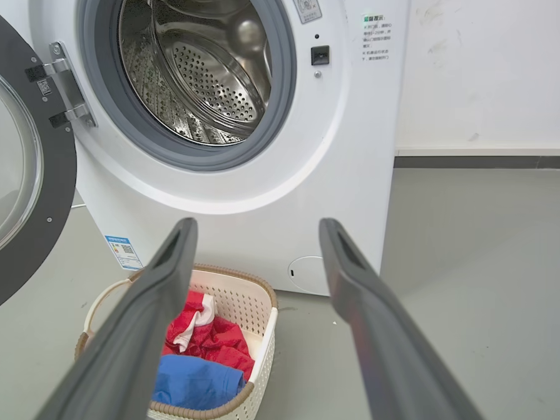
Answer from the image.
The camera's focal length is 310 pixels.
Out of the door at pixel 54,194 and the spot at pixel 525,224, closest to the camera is the door at pixel 54,194.
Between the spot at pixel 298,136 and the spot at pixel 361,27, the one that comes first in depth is the spot at pixel 361,27.
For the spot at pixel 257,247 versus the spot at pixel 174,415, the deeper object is the spot at pixel 257,247.
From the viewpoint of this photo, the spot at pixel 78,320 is 67.9 cm away.
